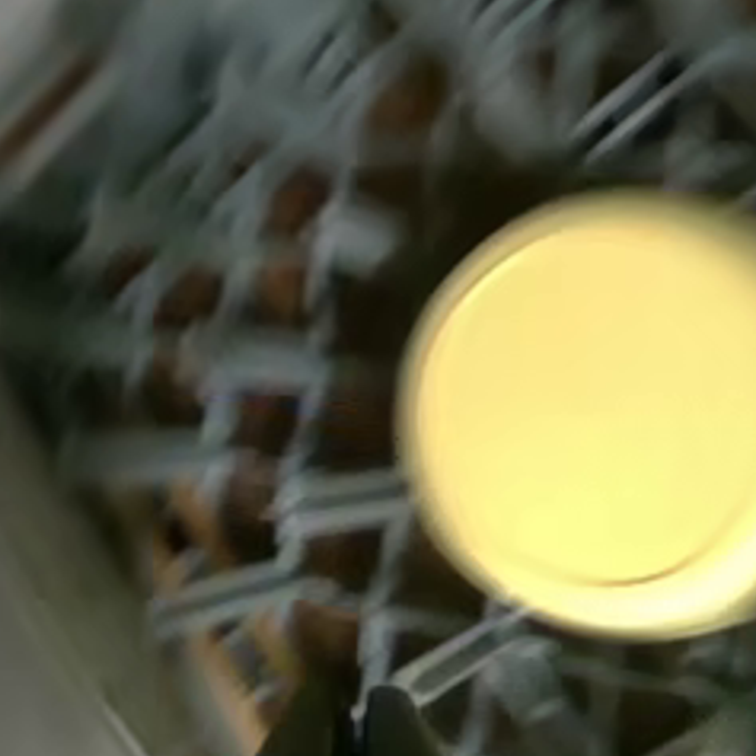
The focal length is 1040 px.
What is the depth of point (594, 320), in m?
0.243
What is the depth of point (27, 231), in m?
0.383
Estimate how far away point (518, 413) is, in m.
0.248
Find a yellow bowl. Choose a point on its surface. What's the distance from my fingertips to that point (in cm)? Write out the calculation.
Where the fingertips would meet: at (345, 734), depth ≈ 9.5 cm
Yellow bowl: at (645, 378), depth ≈ 23.7 cm
Ahead = object depth - fingertip depth = 23.7 - 9.5 = 14.2 cm
Right of the fingertips ≈ 6.8 cm
Down from the fingertips ≈ -2.9 cm
Total distance = sqrt(ahead^2 + right^2 + down^2) = sqrt(14.2^2 + 6.8^2 + (-2.9)^2) = 16.0 cm
